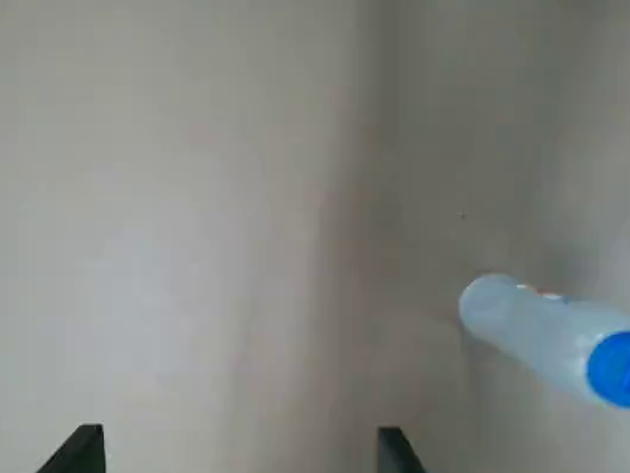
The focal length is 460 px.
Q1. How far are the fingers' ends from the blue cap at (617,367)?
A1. 34.1 cm

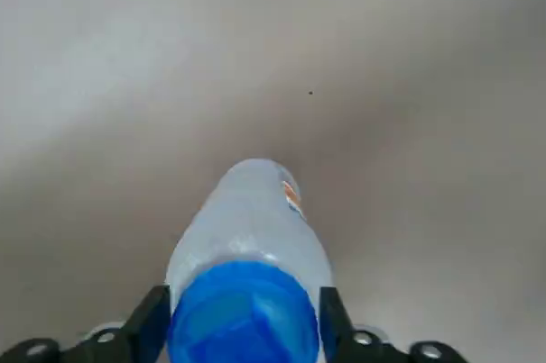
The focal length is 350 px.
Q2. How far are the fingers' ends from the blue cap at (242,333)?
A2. 3.7 cm

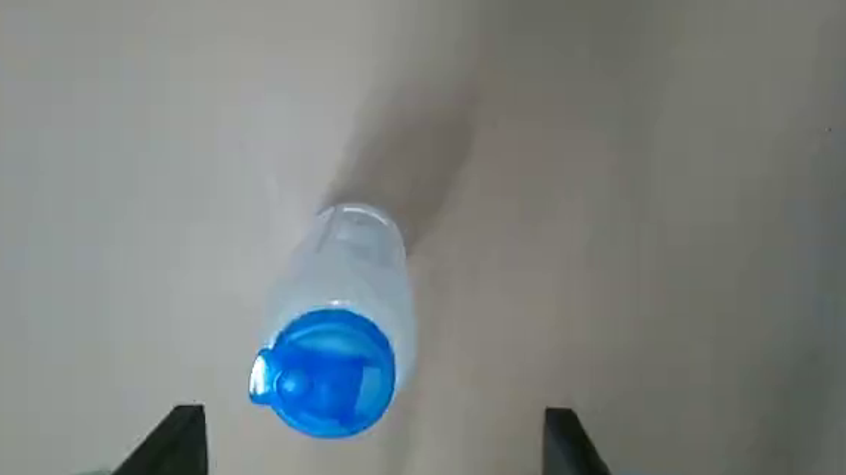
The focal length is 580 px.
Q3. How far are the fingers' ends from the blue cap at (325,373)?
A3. 11.7 cm

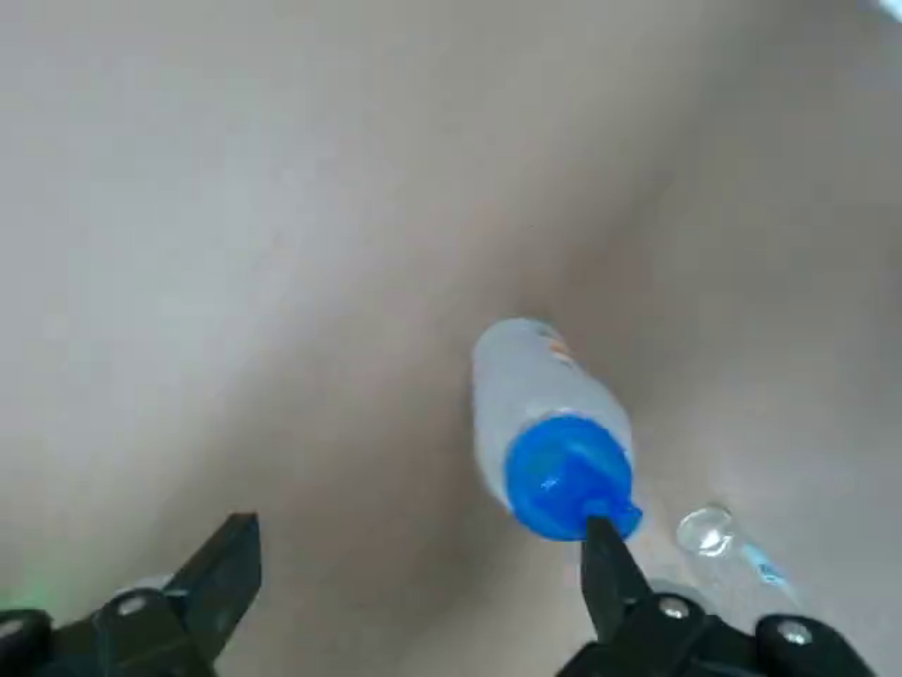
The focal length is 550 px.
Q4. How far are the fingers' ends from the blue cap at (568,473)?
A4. 10.9 cm

